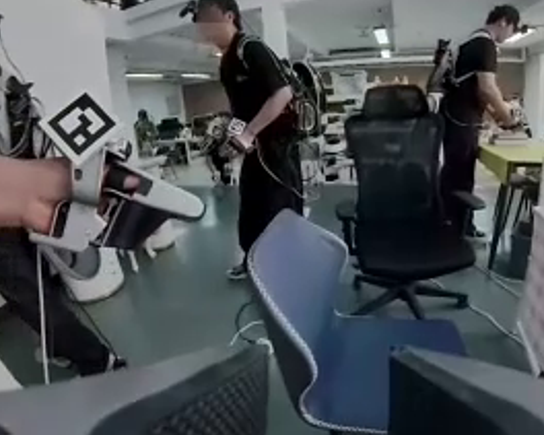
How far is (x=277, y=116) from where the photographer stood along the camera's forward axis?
59.00 inches

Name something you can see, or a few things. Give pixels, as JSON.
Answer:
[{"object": "chair", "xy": [334, 337]}]

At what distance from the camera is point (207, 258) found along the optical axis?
2.497 meters

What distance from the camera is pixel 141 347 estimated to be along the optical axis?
62.82 inches

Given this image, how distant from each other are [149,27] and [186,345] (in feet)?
14.969

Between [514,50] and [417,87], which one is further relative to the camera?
[514,50]

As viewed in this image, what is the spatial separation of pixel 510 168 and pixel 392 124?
742 mm

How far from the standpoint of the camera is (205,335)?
1638mm

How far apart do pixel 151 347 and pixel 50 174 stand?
5.070 ft

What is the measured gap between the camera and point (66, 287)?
202.9cm

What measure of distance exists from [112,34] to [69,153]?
527.1cm

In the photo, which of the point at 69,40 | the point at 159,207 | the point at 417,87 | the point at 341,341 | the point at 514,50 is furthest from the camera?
the point at 514,50

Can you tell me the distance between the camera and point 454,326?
814mm

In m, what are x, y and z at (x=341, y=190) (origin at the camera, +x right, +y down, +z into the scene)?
(0.857, -0.335, 3.821)

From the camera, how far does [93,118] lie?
0.991ft

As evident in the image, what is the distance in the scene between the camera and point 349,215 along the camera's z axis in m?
1.284

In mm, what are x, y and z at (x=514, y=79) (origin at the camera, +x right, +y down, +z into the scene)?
(4444, -2601, 4403)

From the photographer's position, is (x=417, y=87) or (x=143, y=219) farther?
(x=417, y=87)
